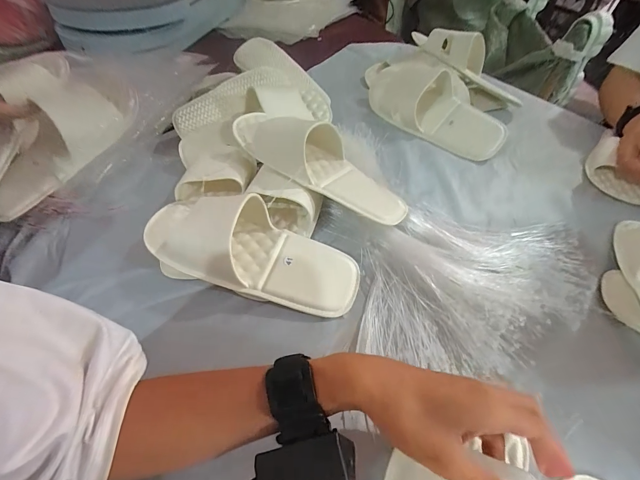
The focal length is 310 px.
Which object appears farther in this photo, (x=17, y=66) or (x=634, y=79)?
(x=634, y=79)

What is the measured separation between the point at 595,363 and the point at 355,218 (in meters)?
0.311

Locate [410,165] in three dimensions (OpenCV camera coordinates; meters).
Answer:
(0.152, -0.125, 0.526)

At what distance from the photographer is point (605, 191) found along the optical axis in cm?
50.3

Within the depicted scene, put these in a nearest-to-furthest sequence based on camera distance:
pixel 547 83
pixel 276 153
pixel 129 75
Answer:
pixel 276 153, pixel 129 75, pixel 547 83

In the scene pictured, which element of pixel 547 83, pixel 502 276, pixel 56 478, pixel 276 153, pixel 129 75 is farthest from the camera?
pixel 547 83

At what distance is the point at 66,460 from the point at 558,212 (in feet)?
2.139

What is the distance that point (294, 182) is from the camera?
415 millimetres

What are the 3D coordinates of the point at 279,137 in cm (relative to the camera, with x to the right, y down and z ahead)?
(-5.4, -13.6, 41.2)

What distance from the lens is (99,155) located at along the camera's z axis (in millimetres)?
482

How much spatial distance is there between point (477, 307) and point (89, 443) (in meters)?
0.368

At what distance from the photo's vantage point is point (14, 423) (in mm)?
193

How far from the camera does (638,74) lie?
0.627 metres

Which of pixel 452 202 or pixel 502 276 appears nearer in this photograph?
pixel 502 276

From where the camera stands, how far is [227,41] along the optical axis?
875mm

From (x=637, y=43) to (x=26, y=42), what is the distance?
4.423 ft

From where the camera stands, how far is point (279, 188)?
40.8 centimetres

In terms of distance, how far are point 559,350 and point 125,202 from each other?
0.589 meters

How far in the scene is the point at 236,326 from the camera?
0.359m

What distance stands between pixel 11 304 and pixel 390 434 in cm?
28.7

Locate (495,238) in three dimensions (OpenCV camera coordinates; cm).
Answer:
(22.9, -0.2, 40.8)

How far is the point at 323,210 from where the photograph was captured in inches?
18.08

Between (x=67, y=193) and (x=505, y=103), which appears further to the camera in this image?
(x=505, y=103)
